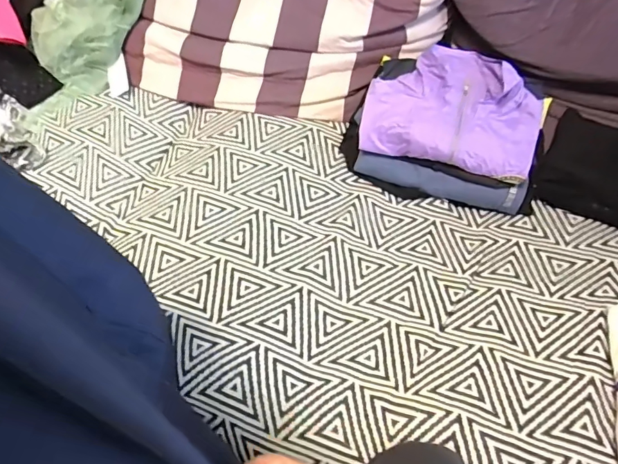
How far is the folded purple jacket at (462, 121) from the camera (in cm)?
77.5
